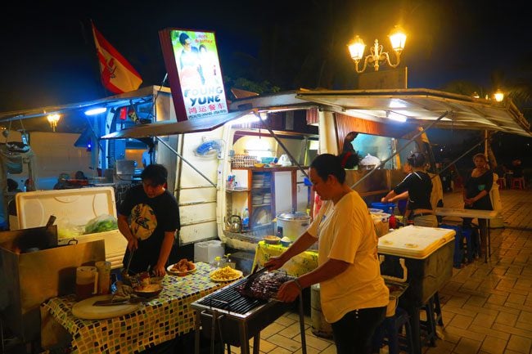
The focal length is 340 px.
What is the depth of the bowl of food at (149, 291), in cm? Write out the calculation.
Edge pixels: (134, 295), (162, 286)
Actual span ≈ 27.4 cm
Span in pixels = √((162 − 134)² + (295 − 286)²) = 29 px
Distance = focal length × actual span ÷ span in pixels = 340 × 27.4 ÷ 29 = 321.2 cm
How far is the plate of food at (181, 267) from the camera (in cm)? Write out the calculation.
Edge pixels: (167, 273), (194, 263)
Actual span ≈ 32.3 cm
Span in pixels = √((194 − 167)² + (273 − 263)²) = 29 px
Distance = focal length × actual span ÷ span in pixels = 340 × 32.3 ÷ 29 = 378.7 cm
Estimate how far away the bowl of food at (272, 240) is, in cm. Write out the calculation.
Edge pixels: (263, 239), (280, 240)
Actual span ≈ 28.0 cm
Span in pixels = √((280 − 263)² + (240 − 239)²) = 17 px
Distance = focal length × actual span ÷ span in pixels = 340 × 28.0 ÷ 17 = 560.0 cm
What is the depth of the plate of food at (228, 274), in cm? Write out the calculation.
Edge pixels: (209, 277), (241, 271)
Actual span ≈ 35.6 cm
Span in pixels = √((241 − 209)² + (277 − 271)²) = 33 px
Distance = focal length × actual span ÷ span in pixels = 340 × 35.6 ÷ 33 = 366.8 cm
